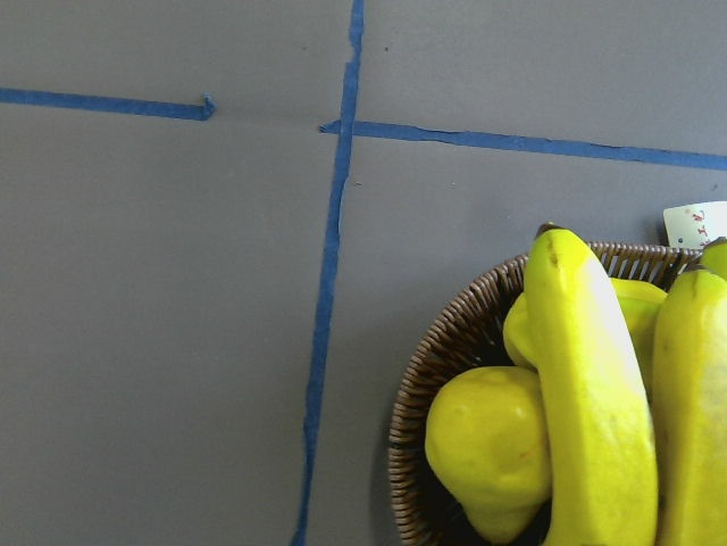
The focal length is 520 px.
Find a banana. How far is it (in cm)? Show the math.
Pixel: (594, 397)
Opposite edges: (542, 389), (641, 381)
Span in pixels = √((641 − 542)² + (389 − 381)²) = 99 px
Actual span ≈ 4.0 cm
Distance from the camera = focal length × actual span / span in pixels = 520 × 4.0 / 99 = 21.0 cm
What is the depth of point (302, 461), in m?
0.314
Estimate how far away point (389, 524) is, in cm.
30.9
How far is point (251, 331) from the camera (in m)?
0.325
